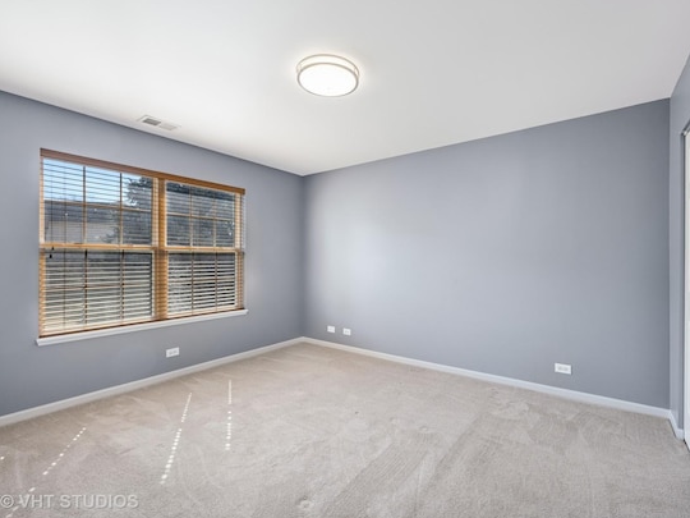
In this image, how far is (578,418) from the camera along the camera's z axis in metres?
2.74

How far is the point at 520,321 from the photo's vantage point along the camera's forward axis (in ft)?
11.3

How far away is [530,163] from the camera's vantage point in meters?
3.36

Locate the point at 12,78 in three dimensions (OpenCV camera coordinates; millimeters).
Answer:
(-2496, -1360, 2706)

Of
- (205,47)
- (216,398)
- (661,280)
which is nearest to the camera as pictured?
(205,47)

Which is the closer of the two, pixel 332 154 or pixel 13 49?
pixel 13 49

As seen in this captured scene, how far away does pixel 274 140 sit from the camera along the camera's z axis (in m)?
3.88

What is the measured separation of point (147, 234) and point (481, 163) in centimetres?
377

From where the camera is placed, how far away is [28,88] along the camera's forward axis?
9.41ft

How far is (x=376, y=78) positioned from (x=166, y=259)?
3009mm

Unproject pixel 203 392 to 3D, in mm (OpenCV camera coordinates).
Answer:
(-1415, 1343, 3536)

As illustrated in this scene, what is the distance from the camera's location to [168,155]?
12.9 ft

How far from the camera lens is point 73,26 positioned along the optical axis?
2.06 metres

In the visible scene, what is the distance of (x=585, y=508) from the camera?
177cm

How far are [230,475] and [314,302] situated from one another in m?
3.27

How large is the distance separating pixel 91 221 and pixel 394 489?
3535mm

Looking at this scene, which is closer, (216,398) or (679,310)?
(679,310)

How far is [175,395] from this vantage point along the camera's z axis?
11.3 feet

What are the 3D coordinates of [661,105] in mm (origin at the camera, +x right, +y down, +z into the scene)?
(2679, -1298, 2690)

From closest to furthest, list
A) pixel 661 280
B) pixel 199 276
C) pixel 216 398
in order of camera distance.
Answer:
pixel 661 280 < pixel 216 398 < pixel 199 276

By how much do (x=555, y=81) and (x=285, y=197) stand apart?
3761 mm

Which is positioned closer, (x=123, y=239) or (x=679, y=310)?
(x=679, y=310)

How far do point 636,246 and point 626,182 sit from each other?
0.58 metres
